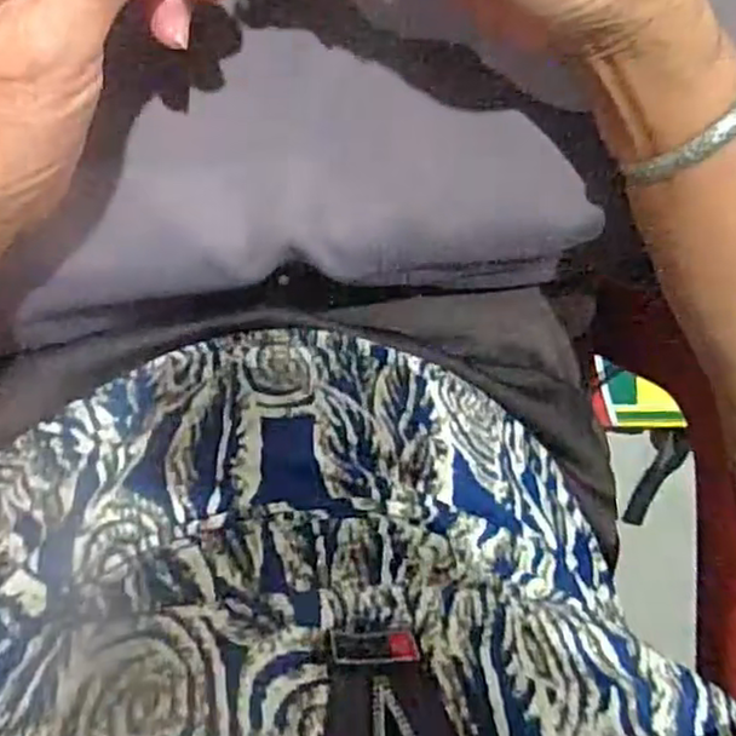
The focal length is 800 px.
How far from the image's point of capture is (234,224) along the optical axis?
0.302 m

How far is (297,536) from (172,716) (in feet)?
0.243

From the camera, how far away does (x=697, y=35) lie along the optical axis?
240 millimetres

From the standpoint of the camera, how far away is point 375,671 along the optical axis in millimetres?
243

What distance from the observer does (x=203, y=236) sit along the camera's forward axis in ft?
0.995

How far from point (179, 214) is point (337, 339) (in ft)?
0.346

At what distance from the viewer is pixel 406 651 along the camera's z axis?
0.820 feet

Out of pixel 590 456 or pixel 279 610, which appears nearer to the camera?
pixel 279 610

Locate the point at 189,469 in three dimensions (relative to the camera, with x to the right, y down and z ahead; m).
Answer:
(-0.067, 0.036, 0.308)

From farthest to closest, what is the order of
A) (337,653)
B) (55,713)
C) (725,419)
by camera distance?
(725,419) → (337,653) → (55,713)

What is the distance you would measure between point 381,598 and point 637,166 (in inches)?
6.69

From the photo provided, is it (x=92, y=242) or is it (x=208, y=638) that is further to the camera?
(x=92, y=242)

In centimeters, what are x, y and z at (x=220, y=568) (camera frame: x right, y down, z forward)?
(-4.9, 6.4, 27.8)

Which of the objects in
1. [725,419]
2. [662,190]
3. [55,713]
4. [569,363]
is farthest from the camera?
[569,363]

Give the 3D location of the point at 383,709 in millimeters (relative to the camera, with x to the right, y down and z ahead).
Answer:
(4, 90, 232)

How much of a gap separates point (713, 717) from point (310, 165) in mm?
224

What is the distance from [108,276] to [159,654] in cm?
13.6

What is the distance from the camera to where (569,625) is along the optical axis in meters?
0.270

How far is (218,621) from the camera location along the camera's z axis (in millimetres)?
250

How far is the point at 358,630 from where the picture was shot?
0.254m

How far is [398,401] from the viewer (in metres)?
0.345

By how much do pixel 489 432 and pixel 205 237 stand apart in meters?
0.156

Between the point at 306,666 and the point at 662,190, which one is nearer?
the point at 306,666
